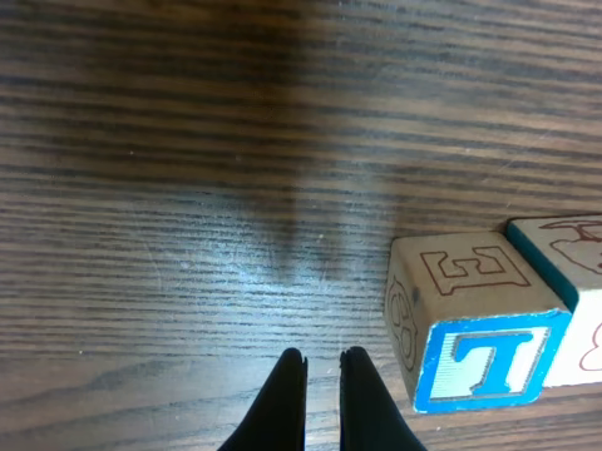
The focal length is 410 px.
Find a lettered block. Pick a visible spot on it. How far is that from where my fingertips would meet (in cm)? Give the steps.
Where the fingertips would meet: at (313, 370), depth ≈ 9.5 cm
Lettered block: at (475, 313), depth ≈ 8.0 cm
Forward = object depth - fingertip depth = 8.0 - 9.5 = -1.5 cm
Right of the fingertips ≈ 3.2 cm
Down from the fingertips ≈ -1.7 cm
Distance = sqrt(forward^2 + right^2 + down^2) = sqrt((-1.5)^2 + 3.2^2 + (-1.7)^2) = 3.9 cm
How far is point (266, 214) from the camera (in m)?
0.097
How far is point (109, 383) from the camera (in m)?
0.123
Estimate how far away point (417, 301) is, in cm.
8.7
